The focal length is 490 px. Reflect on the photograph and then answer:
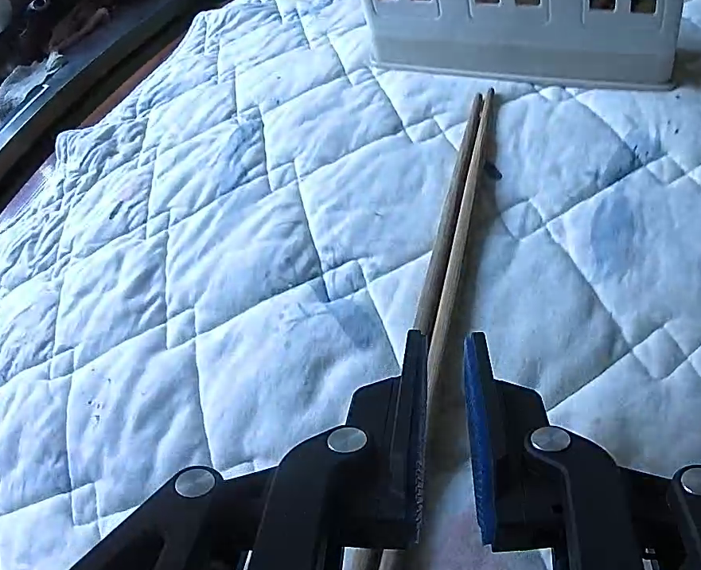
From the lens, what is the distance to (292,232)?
22.1 centimetres

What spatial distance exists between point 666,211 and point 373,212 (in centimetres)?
12.8

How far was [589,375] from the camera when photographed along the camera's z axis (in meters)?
0.15

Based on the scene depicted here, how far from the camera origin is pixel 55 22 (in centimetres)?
70.7

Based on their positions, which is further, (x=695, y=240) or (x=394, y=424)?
(x=695, y=240)

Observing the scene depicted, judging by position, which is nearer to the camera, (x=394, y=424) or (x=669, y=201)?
(x=394, y=424)

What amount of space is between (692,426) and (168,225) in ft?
0.84

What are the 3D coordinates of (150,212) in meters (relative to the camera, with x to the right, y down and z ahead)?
(-0.117, -0.038, 0.265)

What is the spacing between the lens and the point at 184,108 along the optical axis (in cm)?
33.0

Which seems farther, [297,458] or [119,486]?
[119,486]

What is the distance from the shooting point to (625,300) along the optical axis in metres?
0.16

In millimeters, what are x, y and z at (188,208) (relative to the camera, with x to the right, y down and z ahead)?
(-89, -39, 256)

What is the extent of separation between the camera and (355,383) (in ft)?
0.55

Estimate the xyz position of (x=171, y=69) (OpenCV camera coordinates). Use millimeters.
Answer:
(-169, -185, 392)

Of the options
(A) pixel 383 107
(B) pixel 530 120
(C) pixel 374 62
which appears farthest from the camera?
(C) pixel 374 62

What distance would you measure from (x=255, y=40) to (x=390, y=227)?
263 mm

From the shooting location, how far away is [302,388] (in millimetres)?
172

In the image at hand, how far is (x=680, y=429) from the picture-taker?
0.409ft

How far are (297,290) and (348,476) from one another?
0.13 metres

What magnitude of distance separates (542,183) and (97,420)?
222 mm

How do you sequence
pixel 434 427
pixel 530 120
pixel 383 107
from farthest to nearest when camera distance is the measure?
pixel 383 107, pixel 530 120, pixel 434 427

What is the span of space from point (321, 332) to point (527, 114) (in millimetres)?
151

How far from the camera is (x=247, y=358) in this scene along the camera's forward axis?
18.7 centimetres
